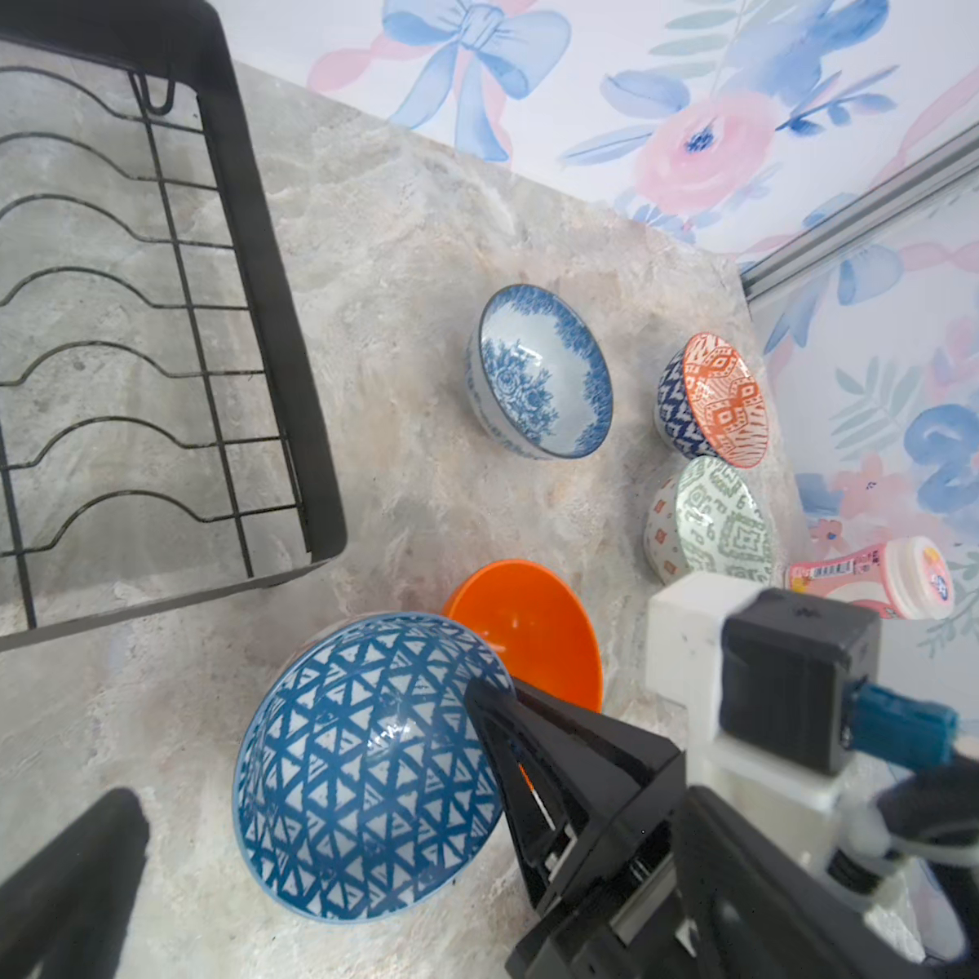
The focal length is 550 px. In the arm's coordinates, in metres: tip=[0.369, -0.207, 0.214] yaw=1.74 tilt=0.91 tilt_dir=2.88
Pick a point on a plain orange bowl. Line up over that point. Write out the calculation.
Plain orange bowl: pixel (512, 603)
Spot straight below the gripper: (242, 762)
Offset right in the image ≈ 0.170 m
Offset up in the image ≈ 0.072 m
Image right, in the arm's axes = (cos(yaw), sin(yaw)) = (cos(1.74), sin(1.74)) = (-0.168, 0.986)
Image up, in the arm's axes = (-sin(yaw), cos(yaw)) = (-0.986, -0.168)
Move = offset right * image right + offset up * image up = 0.170 * (-0.168, 0.986) + 0.072 * (-0.986, -0.168) = (-0.100, 0.156) m
Goal = tip + move = (0.369, -0.207) + (-0.100, 0.156) = (0.269, -0.051) m
Distance to move = sqrt((-0.100)^2 + 0.156^2) = 0.185 m
Lined up before the move (within 0.02 m)? 0.185 >= 0.02, so no
